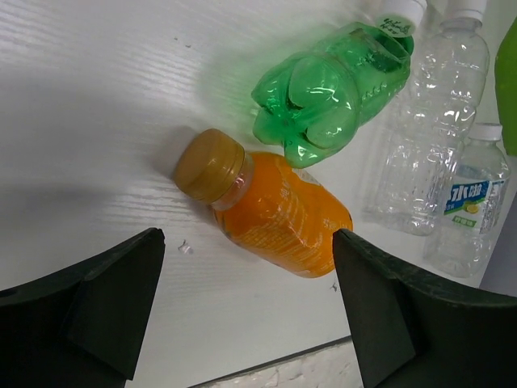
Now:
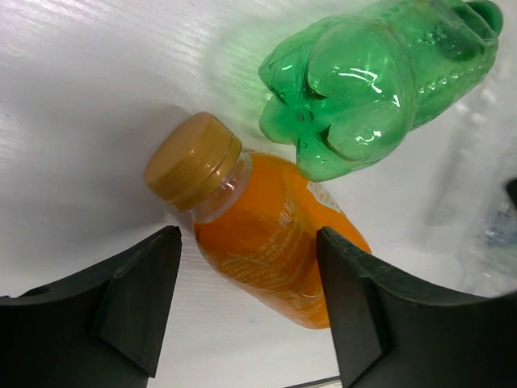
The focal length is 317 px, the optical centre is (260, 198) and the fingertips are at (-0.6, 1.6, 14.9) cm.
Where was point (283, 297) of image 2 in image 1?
[293, 252]
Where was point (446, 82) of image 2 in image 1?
[379, 90]
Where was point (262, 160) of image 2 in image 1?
[259, 157]
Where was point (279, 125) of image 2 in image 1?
[270, 131]
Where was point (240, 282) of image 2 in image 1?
[258, 248]
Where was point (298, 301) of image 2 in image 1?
[304, 253]
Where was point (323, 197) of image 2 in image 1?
[304, 176]
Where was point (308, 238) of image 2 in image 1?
[303, 205]
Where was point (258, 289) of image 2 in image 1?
[274, 250]
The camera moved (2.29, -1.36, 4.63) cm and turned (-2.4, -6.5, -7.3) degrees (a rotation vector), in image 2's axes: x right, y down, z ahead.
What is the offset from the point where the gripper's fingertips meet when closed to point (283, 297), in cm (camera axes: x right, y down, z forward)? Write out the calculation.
Same point in image 1: (293, 252)
Lens distortion: small
Corrected for the turn = (293, 252) rotated by (2.4, 6.5, 7.3) degrees = (323, 245)
Parallax in y = 245 - 297 = -52 px
Pixels from centre = 245 - 198 = 47 px
Depth = (focal length * move down - pixels from centre * move ahead) / parallax = (317 * (-1.36) - 47 * 4.63) / (-52) = (-431.12 - 217.61) / (-52) = -648.73 / (-52) = 12.5 cm
Right of the camera = (x - centre x) * depth / focal length = (283 - 260) * 12.5 / 317 = 0.9 cm
Down from the camera = (y - centre y) * depth / focal length = (297 - 198) * 12.5 / 317 = 3.9 cm
From the fingertips = (right, down, depth) - fingertips = (0.9, 3.9, 12.5) - (-0.6, 1.6, 14.9) = (1.5, 2.3, -2.4) cm
Would the fingertips close on that exact spot? maybe
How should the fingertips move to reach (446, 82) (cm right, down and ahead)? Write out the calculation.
Same point in image 1: (379, 90)
Lens distortion: small
Corrected for the turn = (379, 90) rotated by (2.4, 6.5, 7.3) degrees = (439, 88)
Parallax in x = 439 - 446 = -7 px, too small to triangulate
Depth by eye ~ 13.1 cm
Right of the camera ~ 7.8 cm
Down from the camera ~ -4.9 cm
From the fingertips = (right, down, depth) - fingertips = (7.8, -4.9, 13.1) - (-0.6, 1.6, 14.9) = (8.4, -6.5, -1.8) cm
Would the fingertips close on that exact spot? no
